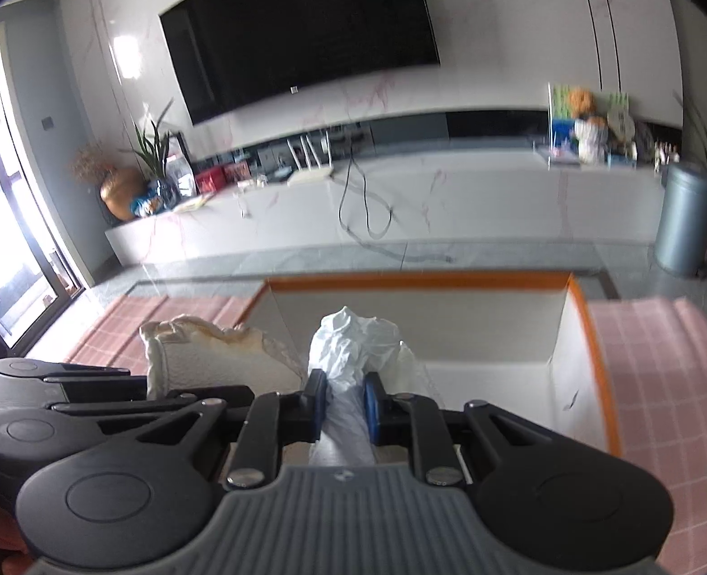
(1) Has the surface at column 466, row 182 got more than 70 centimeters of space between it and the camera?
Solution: yes
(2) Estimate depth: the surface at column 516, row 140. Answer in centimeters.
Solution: about 124.2 centimeters
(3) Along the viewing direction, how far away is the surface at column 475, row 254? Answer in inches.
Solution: about 48.0 inches
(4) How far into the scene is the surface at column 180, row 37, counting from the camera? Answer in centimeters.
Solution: about 112.1 centimeters
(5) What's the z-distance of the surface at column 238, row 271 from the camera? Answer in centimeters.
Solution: about 151.1 centimeters
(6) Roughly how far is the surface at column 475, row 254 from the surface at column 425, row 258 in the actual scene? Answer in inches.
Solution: about 7.7 inches
